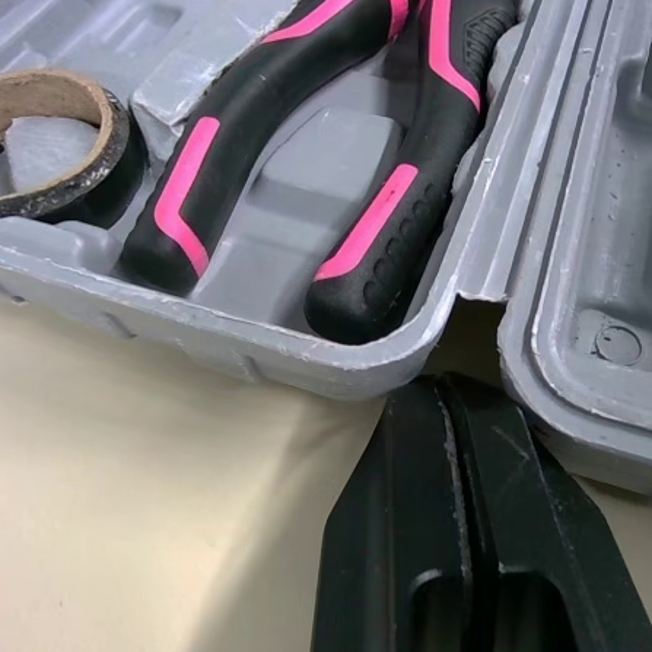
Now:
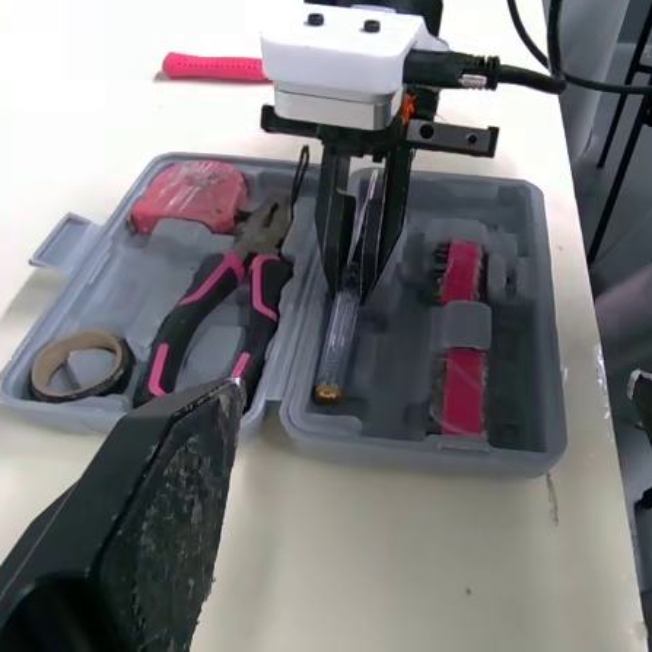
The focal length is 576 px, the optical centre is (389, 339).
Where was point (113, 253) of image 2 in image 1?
out of view
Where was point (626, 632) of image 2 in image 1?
out of view
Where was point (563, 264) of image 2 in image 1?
out of view
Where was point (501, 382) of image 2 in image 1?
out of view
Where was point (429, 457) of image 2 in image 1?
out of view
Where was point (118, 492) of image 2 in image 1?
on the gripper
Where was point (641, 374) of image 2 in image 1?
on the gripper
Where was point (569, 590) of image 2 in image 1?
out of view
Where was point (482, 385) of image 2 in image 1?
out of view
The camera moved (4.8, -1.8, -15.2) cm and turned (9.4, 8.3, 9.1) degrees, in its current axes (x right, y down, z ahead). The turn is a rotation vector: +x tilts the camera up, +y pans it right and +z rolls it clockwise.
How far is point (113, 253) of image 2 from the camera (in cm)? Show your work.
Match in image 1: out of view, so can't triangulate
Depth ~ 30.7 cm
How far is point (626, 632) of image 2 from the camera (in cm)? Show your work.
Match in image 1: out of view, so can't triangulate
Depth ~ 20.1 cm
